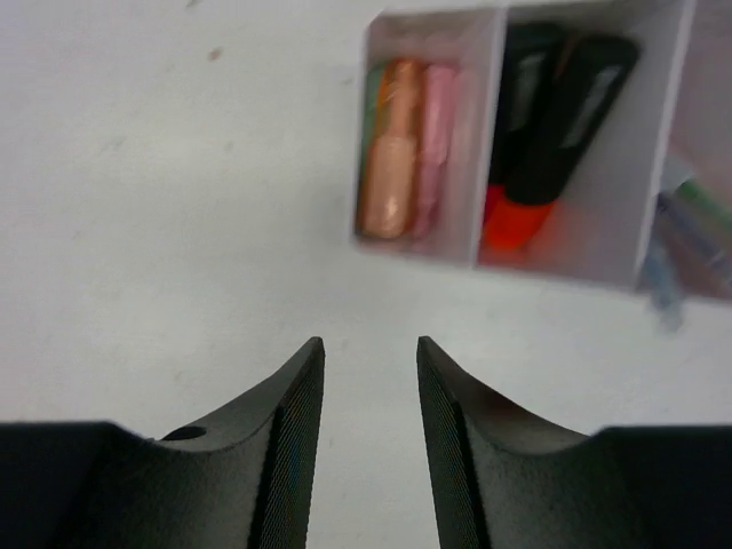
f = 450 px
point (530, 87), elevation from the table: 69mm
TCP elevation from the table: 116mm
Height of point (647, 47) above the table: 91mm
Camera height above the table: 258mm
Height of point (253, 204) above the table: 0mm
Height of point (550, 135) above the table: 65mm
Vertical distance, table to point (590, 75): 84mm
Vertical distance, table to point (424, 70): 44mm
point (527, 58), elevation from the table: 77mm
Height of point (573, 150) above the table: 64mm
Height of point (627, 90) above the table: 82mm
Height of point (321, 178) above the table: 0mm
